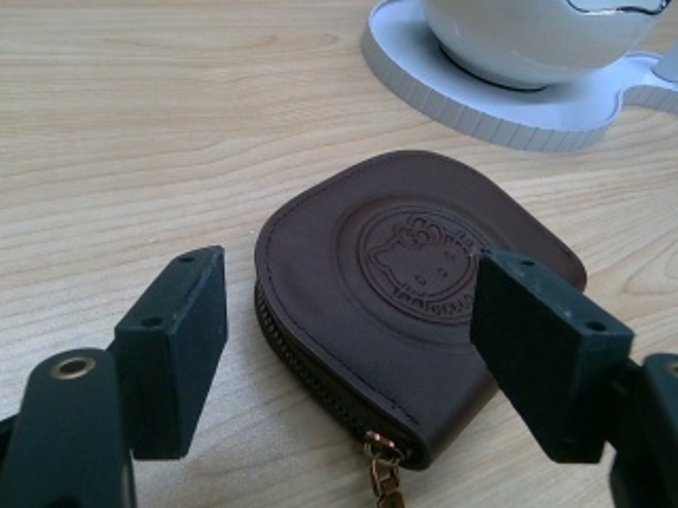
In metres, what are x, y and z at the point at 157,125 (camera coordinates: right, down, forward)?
(-0.082, -0.058, 0.203)

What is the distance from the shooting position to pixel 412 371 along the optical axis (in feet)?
0.417

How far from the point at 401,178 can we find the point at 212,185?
7.7 cm

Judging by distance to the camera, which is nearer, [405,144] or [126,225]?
[126,225]

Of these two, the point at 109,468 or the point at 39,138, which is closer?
the point at 109,468

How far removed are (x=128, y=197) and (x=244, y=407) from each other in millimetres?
94

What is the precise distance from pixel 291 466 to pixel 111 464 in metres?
0.088

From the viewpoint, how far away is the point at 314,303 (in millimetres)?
134

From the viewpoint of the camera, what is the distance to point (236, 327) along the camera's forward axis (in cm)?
15.0

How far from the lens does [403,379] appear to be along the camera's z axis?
125mm

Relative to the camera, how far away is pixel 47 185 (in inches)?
6.56

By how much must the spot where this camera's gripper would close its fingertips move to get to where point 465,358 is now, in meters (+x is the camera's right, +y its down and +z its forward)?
(0.034, 0.022, 0.019)

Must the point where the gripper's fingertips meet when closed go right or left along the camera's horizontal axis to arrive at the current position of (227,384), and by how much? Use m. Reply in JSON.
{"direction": "left", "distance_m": 0.035}

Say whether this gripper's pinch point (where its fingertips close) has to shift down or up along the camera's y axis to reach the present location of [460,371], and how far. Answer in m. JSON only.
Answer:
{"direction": "down", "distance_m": 0.025}

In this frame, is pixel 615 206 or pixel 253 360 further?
pixel 615 206

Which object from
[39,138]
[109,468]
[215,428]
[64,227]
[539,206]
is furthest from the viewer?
[539,206]

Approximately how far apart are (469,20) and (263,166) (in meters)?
0.136

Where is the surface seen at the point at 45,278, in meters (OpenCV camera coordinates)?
(-0.096, 0.008, 0.143)

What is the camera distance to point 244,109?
227 mm

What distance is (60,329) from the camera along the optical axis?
0.134m

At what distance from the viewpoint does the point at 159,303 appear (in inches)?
2.98

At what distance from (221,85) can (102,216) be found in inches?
4.18

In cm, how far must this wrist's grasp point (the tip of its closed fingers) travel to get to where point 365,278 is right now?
3.0

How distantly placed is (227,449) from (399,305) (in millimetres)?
64

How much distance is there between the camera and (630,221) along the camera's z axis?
0.241 meters

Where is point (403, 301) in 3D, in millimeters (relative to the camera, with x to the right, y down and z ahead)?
(19, 14, 141)

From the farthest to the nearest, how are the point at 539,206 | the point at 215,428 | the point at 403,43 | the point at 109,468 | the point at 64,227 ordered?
the point at 403,43, the point at 539,206, the point at 64,227, the point at 215,428, the point at 109,468
